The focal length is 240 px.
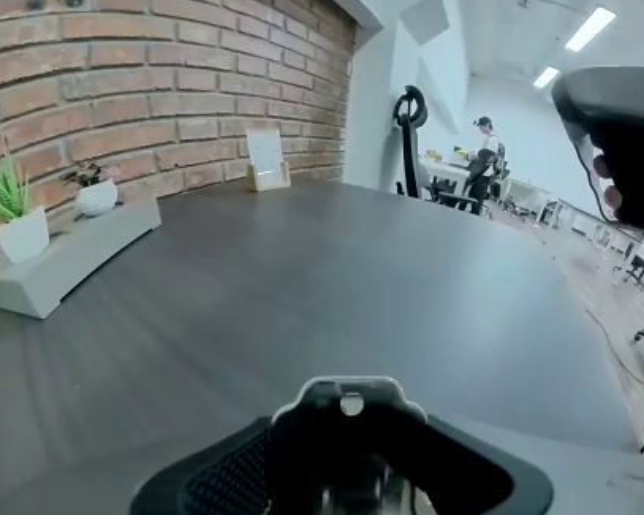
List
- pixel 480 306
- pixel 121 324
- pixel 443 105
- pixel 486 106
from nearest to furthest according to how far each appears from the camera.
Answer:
pixel 121 324, pixel 480 306, pixel 443 105, pixel 486 106

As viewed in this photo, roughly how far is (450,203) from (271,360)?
4.987 ft

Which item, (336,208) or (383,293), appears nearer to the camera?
(383,293)

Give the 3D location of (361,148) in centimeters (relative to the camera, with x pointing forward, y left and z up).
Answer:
(112.8, -18.1, 52.7)

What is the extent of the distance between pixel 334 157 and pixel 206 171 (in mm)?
674

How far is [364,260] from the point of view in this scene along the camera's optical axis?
0.275 meters

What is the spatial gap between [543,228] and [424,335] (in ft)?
17.200

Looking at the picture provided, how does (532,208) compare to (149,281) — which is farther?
(532,208)

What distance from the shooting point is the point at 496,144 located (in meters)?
3.013

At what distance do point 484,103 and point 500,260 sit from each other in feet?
16.254

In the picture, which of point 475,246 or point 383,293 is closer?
point 383,293

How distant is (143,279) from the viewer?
224 millimetres

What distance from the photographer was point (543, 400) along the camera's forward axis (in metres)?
0.111

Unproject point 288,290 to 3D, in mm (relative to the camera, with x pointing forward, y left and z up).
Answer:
(215, 30, -29)

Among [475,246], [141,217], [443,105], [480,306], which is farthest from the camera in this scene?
[443,105]

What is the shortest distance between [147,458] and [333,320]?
0.494ft

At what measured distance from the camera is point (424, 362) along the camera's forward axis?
147 mm

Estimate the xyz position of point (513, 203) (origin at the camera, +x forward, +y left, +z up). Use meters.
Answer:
(3.734, -3.480, 1.151)

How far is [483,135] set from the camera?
343.6cm

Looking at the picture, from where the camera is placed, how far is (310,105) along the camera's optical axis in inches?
34.01

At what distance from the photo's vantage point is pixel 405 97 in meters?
0.992

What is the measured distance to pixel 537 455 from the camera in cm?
7.8

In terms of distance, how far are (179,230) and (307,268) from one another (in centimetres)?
22.4
